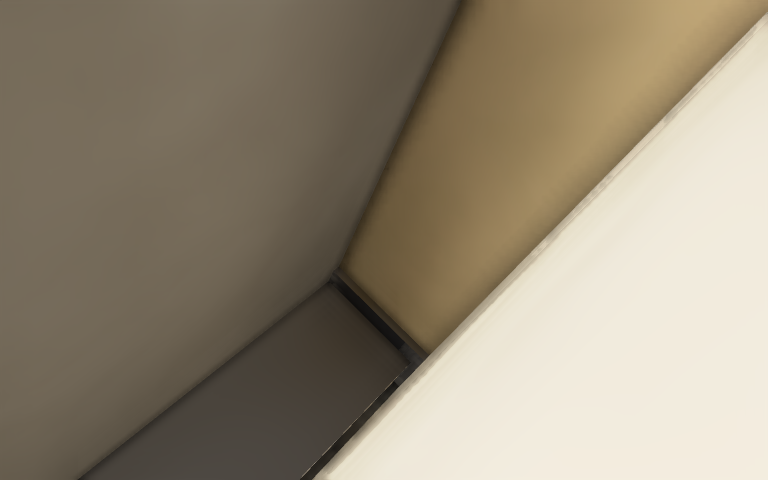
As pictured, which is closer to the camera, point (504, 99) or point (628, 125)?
point (628, 125)

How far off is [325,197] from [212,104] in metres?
0.408

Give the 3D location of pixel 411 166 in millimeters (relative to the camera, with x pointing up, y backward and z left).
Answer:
(131, -967, -49)

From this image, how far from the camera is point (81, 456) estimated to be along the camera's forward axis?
0.894 meters

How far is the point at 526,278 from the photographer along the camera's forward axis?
0.335 m

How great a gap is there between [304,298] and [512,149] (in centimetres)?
66.3

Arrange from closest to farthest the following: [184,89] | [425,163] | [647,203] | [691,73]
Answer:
[647,203], [184,89], [691,73], [425,163]

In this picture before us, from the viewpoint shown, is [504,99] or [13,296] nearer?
[13,296]

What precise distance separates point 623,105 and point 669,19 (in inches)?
4.31

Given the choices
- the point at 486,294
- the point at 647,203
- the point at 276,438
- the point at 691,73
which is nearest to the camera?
the point at 647,203

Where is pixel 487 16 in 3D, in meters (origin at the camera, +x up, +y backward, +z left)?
(0.298, -0.723, -0.138)

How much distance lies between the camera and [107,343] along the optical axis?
67.1cm

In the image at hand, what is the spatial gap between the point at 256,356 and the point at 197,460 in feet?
0.770

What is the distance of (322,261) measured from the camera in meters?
1.162

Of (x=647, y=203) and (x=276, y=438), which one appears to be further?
(x=276, y=438)

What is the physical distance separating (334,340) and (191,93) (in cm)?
87.8

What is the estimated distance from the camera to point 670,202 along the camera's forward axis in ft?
0.343

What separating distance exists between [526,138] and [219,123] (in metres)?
0.450

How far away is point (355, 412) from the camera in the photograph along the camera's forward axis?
1180 millimetres

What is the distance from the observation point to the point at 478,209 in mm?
915

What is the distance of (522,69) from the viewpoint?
73.0cm

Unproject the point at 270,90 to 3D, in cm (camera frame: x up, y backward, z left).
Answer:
(14.9, -54.2, 11.3)

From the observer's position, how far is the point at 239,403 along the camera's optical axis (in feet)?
3.669
